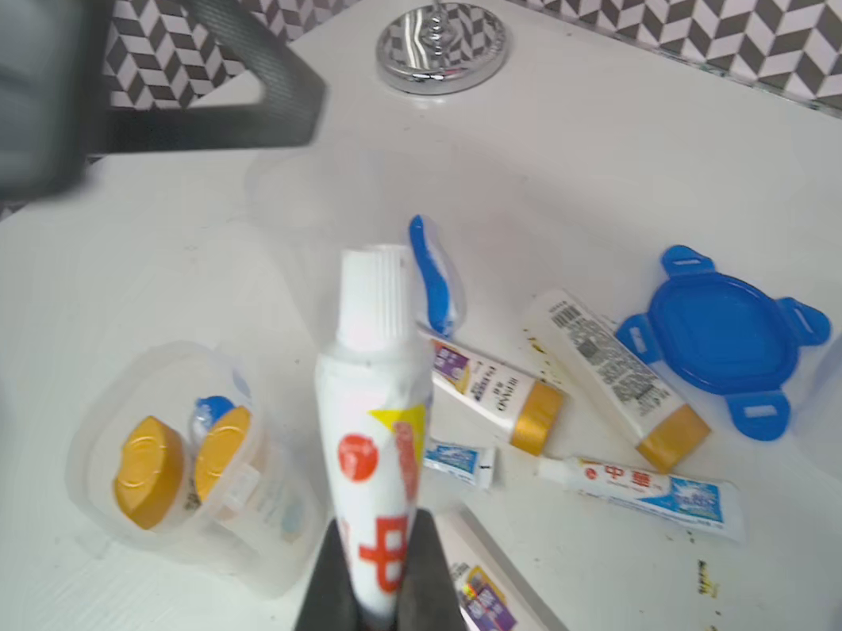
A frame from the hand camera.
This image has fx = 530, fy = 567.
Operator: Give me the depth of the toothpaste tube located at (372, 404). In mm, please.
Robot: Around 71 mm
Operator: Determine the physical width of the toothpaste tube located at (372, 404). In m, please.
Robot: Around 0.014 m
